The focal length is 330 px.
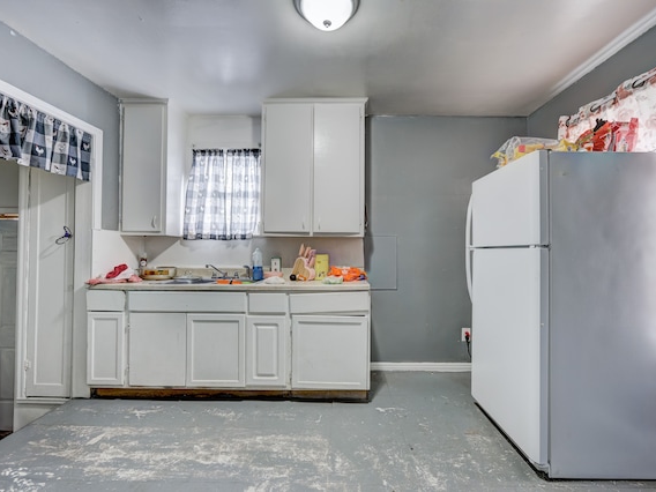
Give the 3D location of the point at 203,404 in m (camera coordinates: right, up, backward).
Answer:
(-0.89, -1.14, -2.38)

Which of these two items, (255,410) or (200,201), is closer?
(255,410)

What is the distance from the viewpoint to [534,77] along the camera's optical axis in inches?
91.3

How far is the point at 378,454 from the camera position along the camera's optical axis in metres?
1.76

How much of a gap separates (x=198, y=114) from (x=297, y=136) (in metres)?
1.09

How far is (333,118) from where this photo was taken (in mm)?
2691

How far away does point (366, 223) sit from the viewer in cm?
302

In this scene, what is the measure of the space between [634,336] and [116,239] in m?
3.48

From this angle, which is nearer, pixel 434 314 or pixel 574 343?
pixel 574 343

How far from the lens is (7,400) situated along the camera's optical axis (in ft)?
9.29

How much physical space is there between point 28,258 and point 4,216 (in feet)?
2.13

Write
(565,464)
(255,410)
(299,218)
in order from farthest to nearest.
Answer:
(299,218), (255,410), (565,464)

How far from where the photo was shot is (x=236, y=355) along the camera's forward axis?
94.8 inches

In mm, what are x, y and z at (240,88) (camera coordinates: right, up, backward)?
(-672, 1227, -2561)

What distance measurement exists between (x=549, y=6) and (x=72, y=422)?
3.68 meters

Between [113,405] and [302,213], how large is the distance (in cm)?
195

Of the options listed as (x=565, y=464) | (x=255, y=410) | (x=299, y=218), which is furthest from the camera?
(x=299, y=218)

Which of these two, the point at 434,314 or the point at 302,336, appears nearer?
the point at 302,336

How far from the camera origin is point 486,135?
300 centimetres

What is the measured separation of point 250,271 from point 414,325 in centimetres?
158

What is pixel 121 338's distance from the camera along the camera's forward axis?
2.46m

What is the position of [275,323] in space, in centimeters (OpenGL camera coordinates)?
(-38, -57, -240)

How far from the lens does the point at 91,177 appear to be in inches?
99.5
